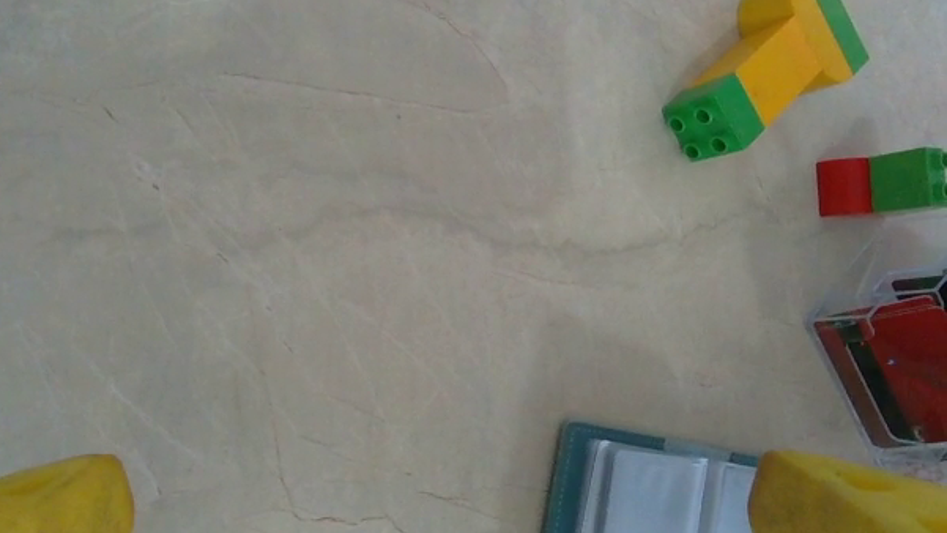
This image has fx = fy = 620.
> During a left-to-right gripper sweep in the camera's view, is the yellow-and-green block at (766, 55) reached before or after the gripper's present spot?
after
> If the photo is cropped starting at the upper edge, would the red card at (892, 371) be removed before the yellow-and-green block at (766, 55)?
no
